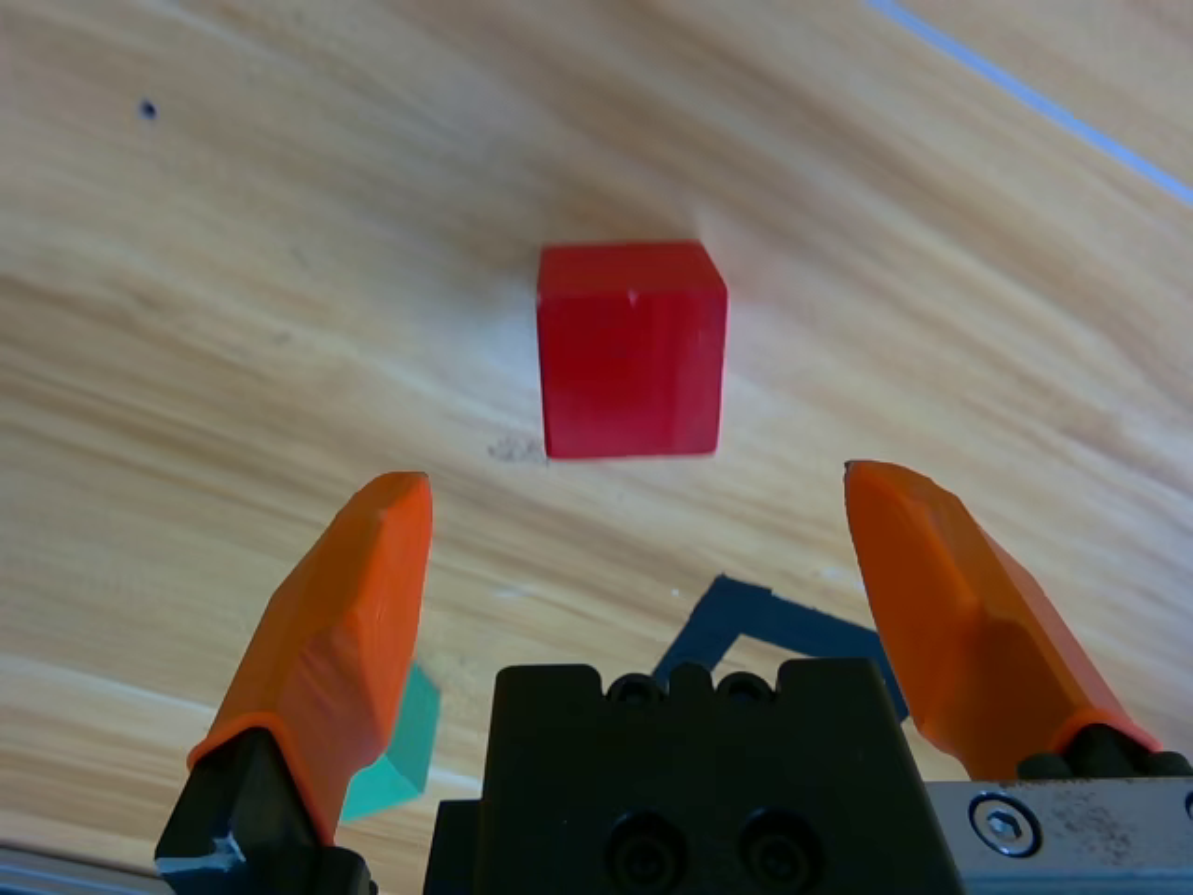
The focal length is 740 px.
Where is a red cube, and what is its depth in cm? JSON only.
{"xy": [630, 351], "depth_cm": 15.5}
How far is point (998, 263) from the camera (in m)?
0.190
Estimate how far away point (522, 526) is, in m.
0.228
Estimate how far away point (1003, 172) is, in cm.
17.9
